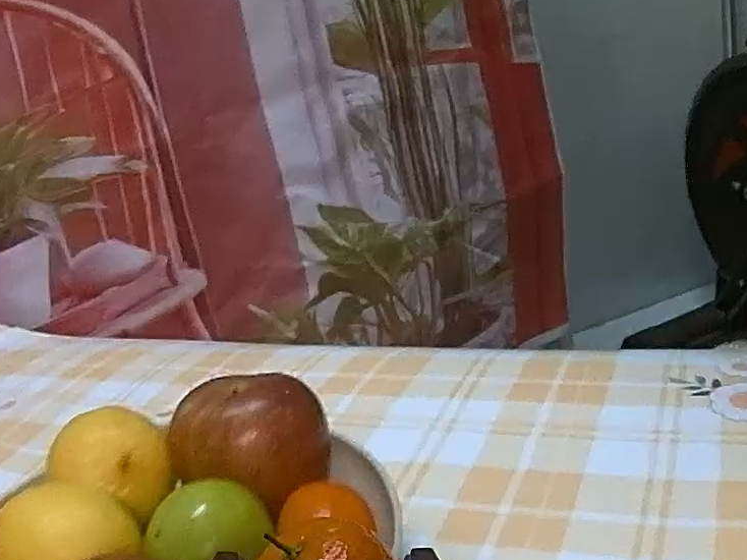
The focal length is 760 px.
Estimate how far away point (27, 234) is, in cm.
69.2
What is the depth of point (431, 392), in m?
0.391
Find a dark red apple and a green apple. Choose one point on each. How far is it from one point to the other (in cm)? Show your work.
Dark red apple: pixel (254, 430), depth ≈ 28.1 cm
Green apple: pixel (209, 516), depth ≈ 25.0 cm
Difference across the image ≈ 3.0 cm
Depth difference = 28.1 - 25.0 = 3.1 cm
Total distance = √(difference across the image² + depth difference²) = √(3.0² + 3.1²) = 4.3 cm
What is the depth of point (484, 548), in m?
0.275
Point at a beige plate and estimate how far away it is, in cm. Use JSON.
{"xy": [367, 480], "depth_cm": 28.9}
